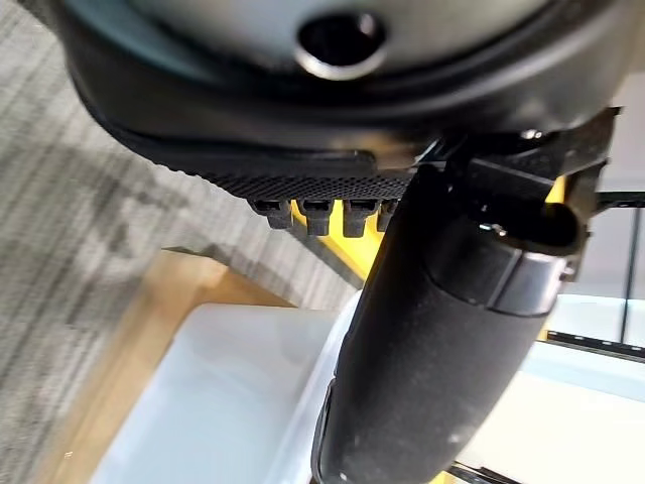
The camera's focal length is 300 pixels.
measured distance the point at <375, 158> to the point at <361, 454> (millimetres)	84
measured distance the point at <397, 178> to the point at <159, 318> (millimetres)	505
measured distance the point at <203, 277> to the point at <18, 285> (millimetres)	273
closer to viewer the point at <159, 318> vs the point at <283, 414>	point at <283, 414>
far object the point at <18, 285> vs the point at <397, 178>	point at <18, 285>
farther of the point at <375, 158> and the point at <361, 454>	point at <361, 454>
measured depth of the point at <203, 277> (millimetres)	464
